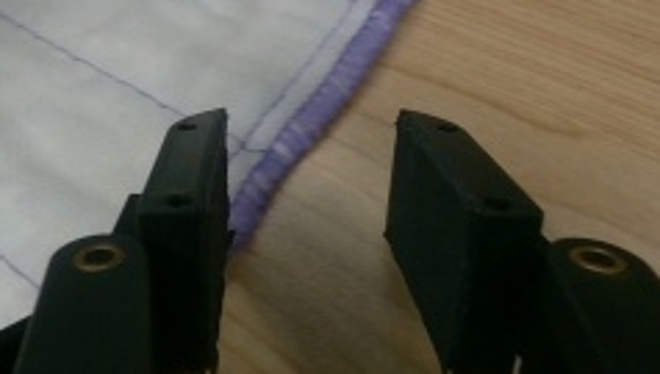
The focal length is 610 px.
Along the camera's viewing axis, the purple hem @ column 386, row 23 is fourteen centimetres out.
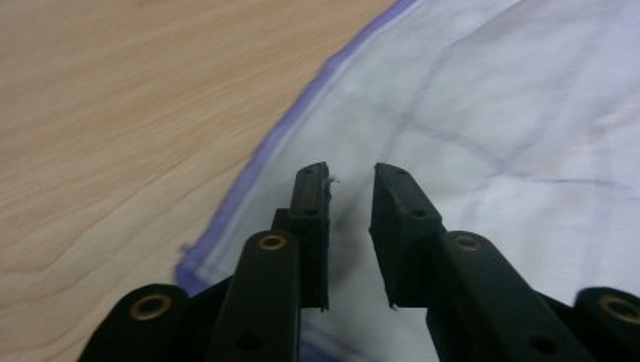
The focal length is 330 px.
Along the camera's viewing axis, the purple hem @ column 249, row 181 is thirteen centimetres out.
